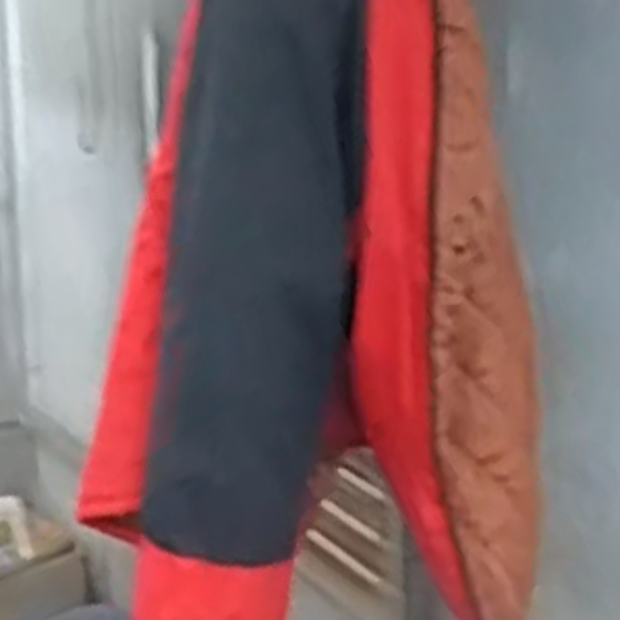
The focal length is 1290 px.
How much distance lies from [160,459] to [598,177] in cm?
62.2

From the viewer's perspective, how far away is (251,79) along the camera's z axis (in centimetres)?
98.8

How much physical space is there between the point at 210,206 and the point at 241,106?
0.266ft

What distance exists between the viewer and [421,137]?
100.5cm

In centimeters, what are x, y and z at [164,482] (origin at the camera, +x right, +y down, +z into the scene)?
(-11.6, 13.7, 104.4)

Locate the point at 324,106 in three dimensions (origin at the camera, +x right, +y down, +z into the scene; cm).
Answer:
(1.1, -15.6, 98.7)

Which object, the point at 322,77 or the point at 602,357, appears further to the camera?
the point at 602,357

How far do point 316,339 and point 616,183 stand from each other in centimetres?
50.4

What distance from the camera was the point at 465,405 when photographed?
114.3 cm

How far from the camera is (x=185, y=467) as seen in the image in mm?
1040

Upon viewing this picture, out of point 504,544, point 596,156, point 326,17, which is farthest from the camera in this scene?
point 596,156

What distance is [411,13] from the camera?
3.293 ft

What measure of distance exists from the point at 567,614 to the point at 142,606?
2.252ft

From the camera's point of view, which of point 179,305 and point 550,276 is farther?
point 550,276

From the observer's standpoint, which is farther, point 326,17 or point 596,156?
point 596,156

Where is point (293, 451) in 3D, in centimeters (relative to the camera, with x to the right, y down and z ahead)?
(-1.3, 11.4, 105.3)

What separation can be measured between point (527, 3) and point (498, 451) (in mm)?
568

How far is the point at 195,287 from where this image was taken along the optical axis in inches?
40.21

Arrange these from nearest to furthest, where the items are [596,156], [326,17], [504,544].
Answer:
[326,17] → [504,544] → [596,156]

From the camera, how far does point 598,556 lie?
4.957 ft

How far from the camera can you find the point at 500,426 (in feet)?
3.743

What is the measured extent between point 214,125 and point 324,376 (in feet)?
0.720

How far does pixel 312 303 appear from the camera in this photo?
1020 mm
